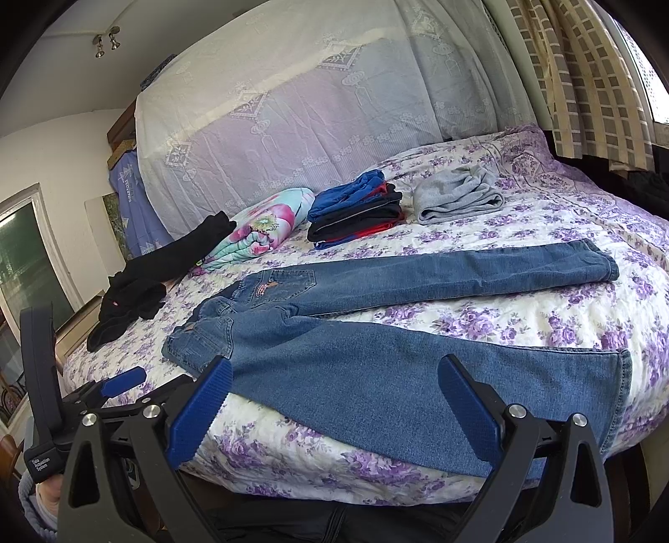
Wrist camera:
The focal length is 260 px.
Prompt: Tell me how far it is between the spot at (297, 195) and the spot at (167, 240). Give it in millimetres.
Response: 964 mm

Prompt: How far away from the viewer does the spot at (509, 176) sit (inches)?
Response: 25.4 in

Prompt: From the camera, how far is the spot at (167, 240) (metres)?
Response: 1.333 m

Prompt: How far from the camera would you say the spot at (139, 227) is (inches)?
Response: 52.9 in

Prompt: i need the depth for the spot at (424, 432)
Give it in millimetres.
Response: 171 mm

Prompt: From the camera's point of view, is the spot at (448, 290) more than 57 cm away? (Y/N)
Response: N

